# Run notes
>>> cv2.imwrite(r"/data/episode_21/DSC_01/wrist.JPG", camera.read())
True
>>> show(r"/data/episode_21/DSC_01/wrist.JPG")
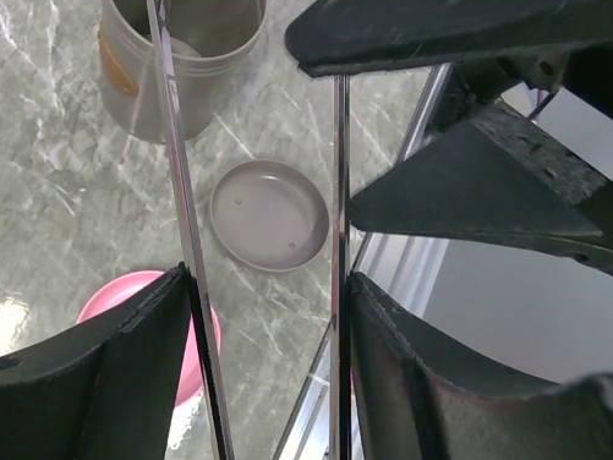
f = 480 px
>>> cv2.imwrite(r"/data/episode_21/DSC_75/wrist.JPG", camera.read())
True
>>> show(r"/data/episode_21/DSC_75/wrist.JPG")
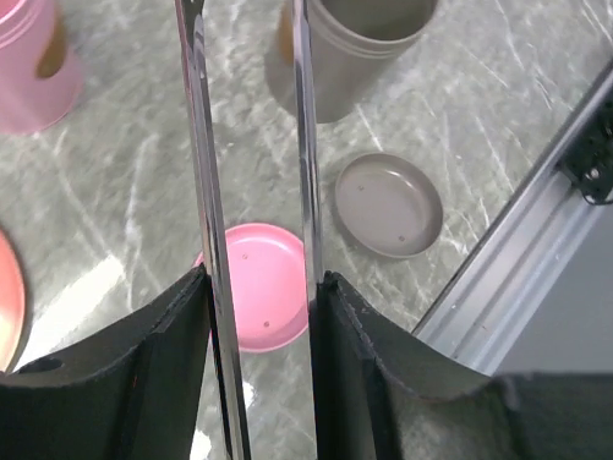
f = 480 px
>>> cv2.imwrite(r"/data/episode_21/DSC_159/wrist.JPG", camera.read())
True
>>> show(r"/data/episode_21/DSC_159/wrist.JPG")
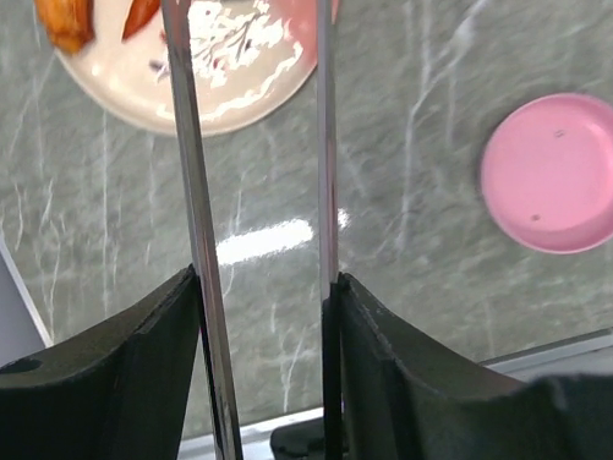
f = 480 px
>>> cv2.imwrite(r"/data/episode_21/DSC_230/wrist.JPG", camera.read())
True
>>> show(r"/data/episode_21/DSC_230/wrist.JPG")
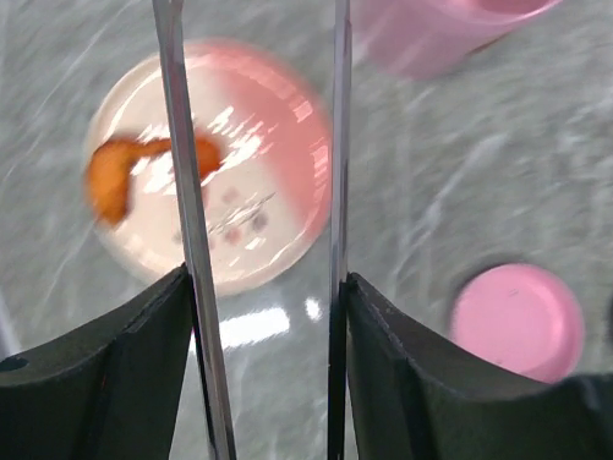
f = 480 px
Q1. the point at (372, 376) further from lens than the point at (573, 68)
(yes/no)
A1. No

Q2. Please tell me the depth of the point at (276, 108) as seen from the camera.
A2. 401 mm

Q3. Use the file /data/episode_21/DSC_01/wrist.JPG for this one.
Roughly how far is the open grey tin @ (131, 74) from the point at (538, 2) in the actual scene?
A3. 291 mm

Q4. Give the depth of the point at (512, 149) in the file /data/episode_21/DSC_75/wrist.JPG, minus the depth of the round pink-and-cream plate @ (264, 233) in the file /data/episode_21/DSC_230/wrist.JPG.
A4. 131 mm

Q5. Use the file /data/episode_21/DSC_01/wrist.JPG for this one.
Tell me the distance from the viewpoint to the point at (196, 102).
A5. 352 mm

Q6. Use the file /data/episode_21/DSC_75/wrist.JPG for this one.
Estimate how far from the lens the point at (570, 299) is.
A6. 535 mm

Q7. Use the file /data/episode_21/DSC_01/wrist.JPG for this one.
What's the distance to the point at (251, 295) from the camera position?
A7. 440 mm

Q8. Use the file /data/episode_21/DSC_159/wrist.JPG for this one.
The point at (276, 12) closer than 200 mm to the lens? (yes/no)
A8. No

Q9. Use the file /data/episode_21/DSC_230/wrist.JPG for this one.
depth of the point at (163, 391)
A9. 113 mm

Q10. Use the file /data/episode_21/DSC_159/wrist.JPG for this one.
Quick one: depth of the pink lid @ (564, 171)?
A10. 362 mm

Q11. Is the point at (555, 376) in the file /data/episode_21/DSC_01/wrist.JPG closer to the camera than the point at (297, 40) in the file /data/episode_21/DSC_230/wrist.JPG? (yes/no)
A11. No

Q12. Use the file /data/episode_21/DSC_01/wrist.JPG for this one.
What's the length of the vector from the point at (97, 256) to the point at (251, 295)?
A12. 138 mm

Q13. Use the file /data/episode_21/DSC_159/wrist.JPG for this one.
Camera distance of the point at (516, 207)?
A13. 362 mm

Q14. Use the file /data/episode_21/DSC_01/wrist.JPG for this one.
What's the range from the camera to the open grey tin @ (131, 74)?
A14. 319 mm

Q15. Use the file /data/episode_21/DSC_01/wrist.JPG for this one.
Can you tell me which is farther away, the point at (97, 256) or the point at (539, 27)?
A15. The point at (97, 256)

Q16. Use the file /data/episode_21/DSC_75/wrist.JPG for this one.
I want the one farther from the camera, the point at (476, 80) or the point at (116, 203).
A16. The point at (476, 80)

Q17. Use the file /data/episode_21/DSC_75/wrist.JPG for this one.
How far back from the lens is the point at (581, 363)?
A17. 527 mm

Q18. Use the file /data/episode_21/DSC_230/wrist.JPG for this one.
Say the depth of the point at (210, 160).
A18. 399 mm

